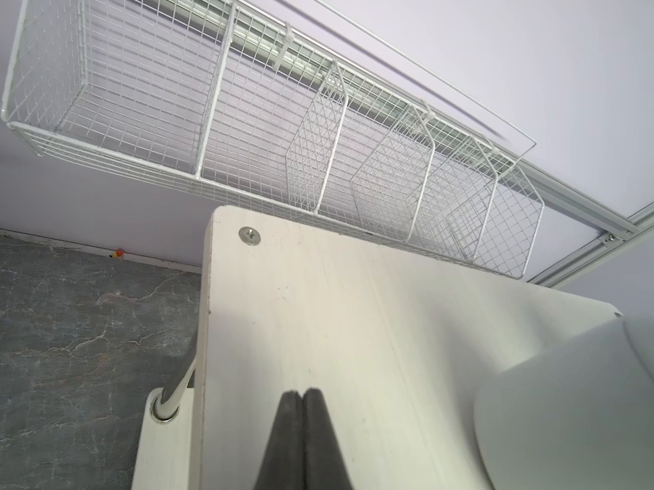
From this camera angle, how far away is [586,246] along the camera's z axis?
752 mm

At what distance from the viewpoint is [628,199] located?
64.1 cm

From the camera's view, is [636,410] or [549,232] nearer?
[636,410]

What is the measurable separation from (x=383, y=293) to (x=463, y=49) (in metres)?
0.323

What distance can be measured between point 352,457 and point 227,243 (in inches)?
3.90

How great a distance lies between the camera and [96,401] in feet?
1.099

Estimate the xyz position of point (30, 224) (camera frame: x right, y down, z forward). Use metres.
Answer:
(-0.456, -0.030, 0.403)

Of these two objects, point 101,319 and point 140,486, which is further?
point 101,319

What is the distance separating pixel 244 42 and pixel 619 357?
0.341 m

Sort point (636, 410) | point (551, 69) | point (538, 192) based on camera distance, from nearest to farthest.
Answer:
point (636, 410)
point (551, 69)
point (538, 192)

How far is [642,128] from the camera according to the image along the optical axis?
51.0cm

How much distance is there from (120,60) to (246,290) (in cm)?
31.9

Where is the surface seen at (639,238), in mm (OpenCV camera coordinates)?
(648, -14, 698)

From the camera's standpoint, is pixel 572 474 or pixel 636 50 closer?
pixel 572 474

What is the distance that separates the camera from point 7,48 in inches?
10.38

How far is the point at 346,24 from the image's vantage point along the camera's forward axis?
0.314 m

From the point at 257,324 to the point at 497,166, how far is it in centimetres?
46.6

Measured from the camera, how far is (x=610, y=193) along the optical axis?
2.025 ft

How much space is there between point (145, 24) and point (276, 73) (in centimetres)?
14.1

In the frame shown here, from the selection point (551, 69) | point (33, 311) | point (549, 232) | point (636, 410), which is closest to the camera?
point (636, 410)

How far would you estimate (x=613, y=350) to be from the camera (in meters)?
0.118

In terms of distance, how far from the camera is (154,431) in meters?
0.302

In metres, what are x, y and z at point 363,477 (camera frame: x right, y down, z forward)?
(0.012, 0.079, 0.110)
